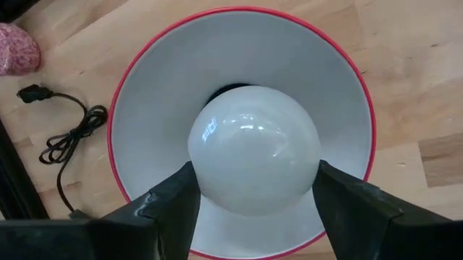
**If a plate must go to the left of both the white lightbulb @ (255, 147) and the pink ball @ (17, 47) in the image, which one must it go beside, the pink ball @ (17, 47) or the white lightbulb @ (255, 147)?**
the pink ball

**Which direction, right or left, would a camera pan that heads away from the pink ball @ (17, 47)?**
right

